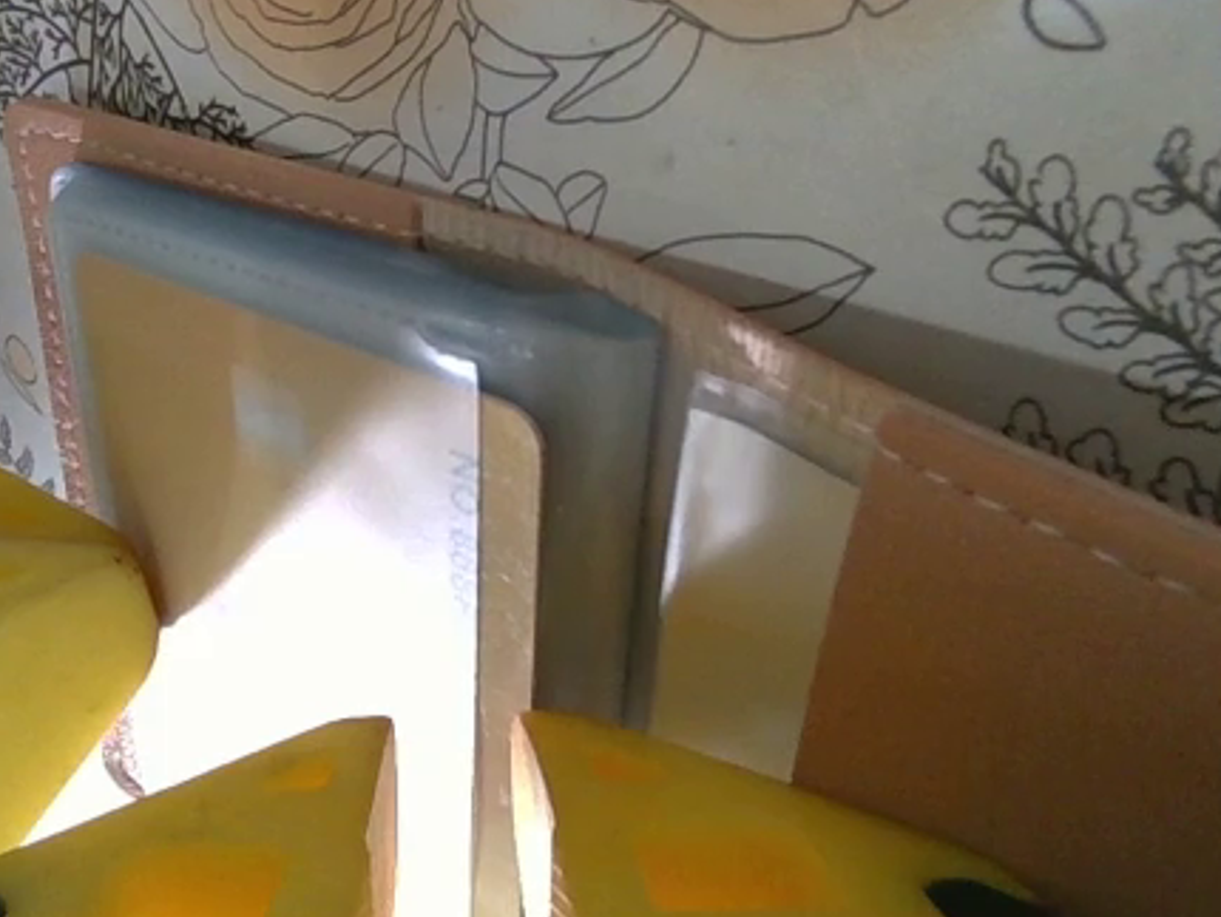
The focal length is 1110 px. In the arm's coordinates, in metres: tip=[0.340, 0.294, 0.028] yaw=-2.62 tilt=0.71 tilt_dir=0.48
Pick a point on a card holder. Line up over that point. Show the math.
Card holder: pixel (1037, 668)
Going straight down, the gripper lands at: (525, 708)
Error right in the image ≈ 0.038 m
Error up in the image ≈ 0.023 m
Image right, in the arm's axes = (cos(yaw), sin(yaw)) = (cos(-2.62), sin(-2.62)) = (-0.867, -0.498)
Image up, in the arm's axes = (-sin(yaw), cos(yaw)) = (0.498, -0.867)
Move = error right × image right + error up × image up = 0.038 × (-0.867, -0.498) + 0.023 × (0.498, -0.867) = (-0.021, -0.039) m
Target = tip + move = (0.340, 0.294) + (-0.021, -0.039) = (0.319, 0.255) m
Length of the move = √((-0.021)² + (-0.039)²) = 0.044 m
Already lined up (within 0.02 m)? 0.044 ≥ 0.02, so no
